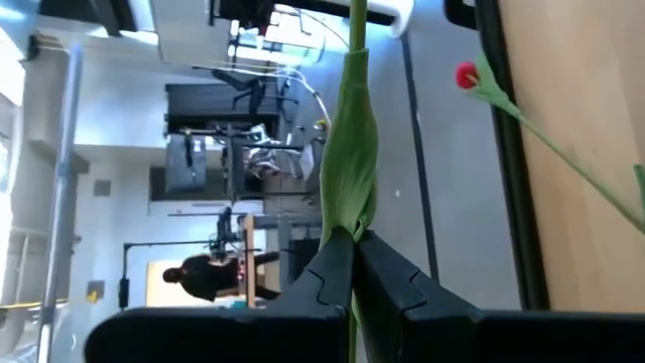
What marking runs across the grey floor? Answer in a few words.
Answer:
A dark straight line
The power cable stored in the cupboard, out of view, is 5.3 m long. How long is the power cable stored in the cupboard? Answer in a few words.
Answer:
5.3 m
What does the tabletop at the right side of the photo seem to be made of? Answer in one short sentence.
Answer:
It seems to be made of light-coloured wood.
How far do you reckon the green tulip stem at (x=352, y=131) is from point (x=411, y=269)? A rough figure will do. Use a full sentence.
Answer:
In the real scene, the green tulip stem at (x=352, y=131) and point (x=411, y=269) are separated by 5 centimetres, point to point.
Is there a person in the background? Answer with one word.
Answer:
Yes
